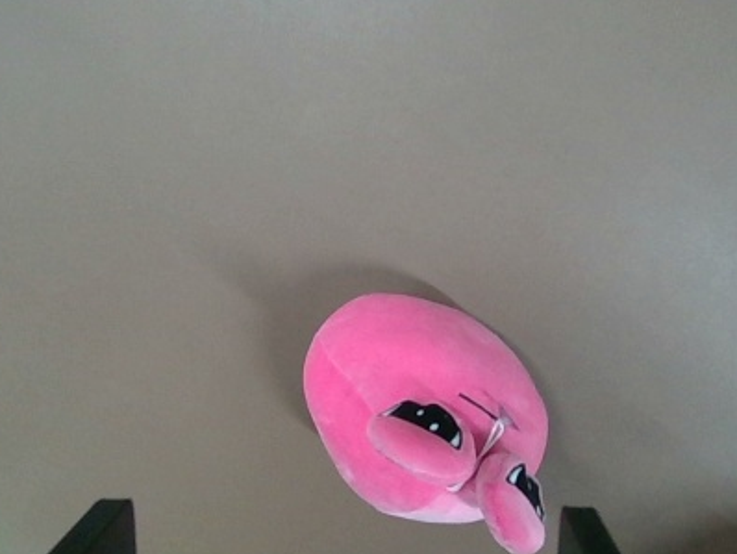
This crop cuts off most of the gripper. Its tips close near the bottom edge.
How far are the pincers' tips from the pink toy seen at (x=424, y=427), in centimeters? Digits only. 24.8
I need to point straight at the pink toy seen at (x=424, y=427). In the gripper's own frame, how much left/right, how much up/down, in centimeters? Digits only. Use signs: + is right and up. (2.9, -4.4)
